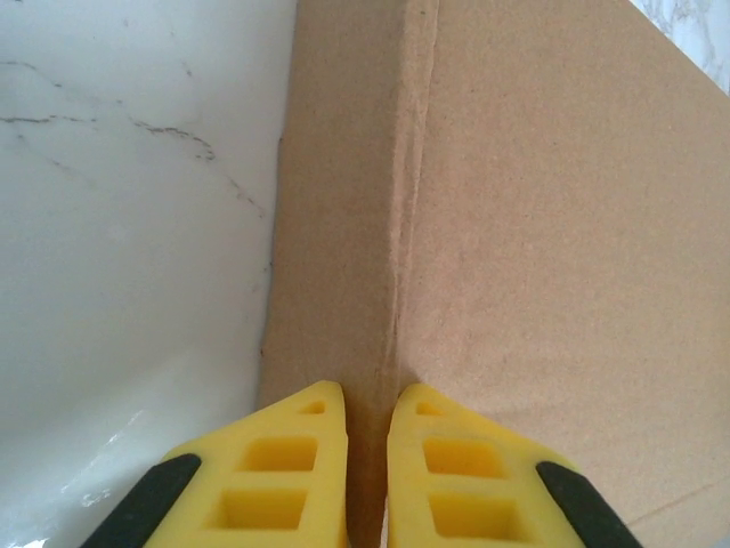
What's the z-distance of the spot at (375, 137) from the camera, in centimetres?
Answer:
Approximately 9.4 cm.
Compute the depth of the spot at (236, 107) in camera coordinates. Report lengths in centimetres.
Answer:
Approximately 11.1 cm.
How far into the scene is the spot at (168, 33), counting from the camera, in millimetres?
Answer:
Approximately 99 mm.
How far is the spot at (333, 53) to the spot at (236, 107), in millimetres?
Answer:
Approximately 28 mm.
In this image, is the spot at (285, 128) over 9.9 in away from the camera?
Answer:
No.
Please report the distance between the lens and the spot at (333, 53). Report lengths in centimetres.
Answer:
Approximately 10.6 cm.
